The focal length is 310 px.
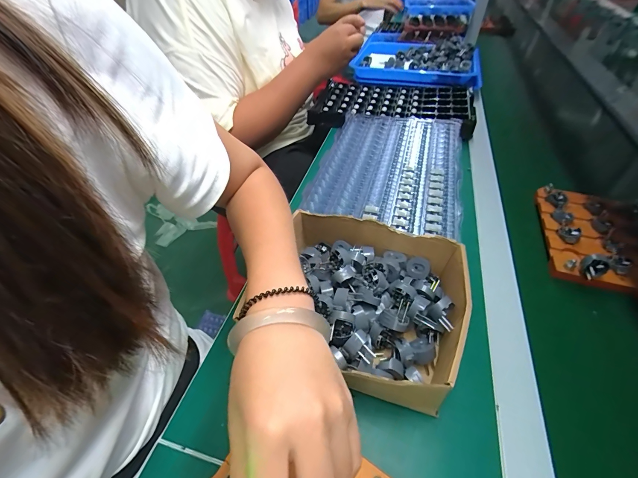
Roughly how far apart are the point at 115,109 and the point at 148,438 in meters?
0.269

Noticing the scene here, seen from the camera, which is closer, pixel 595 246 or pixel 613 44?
pixel 595 246

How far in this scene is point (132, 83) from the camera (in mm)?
163

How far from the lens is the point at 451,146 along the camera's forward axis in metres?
0.554

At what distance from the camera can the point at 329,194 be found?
49.0cm

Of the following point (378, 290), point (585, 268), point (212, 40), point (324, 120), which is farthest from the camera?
point (324, 120)

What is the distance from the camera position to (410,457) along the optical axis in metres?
0.270

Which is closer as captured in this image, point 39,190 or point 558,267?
point 39,190

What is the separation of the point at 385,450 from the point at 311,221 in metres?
0.257

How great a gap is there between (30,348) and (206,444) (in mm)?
212

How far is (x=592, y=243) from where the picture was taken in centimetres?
43.3

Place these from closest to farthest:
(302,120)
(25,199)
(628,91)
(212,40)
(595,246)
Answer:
(25,199), (595,246), (212,40), (302,120), (628,91)

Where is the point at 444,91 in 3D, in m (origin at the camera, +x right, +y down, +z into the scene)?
(0.303, -0.357, 0.741)

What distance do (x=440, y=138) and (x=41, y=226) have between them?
60.4 cm

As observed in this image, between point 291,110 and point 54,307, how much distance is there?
0.740m

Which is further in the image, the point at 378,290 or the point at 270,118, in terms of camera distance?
the point at 270,118

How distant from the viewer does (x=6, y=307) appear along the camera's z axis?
118 mm

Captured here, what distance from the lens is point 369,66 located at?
2.780 ft

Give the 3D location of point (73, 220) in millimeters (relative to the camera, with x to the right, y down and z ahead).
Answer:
(-104, -8, 130)

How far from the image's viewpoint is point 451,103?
2.294 feet

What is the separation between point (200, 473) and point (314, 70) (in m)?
0.746

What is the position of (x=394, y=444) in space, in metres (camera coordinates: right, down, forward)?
(0.067, 0.184, 0.274)

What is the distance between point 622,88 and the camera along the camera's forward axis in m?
1.218
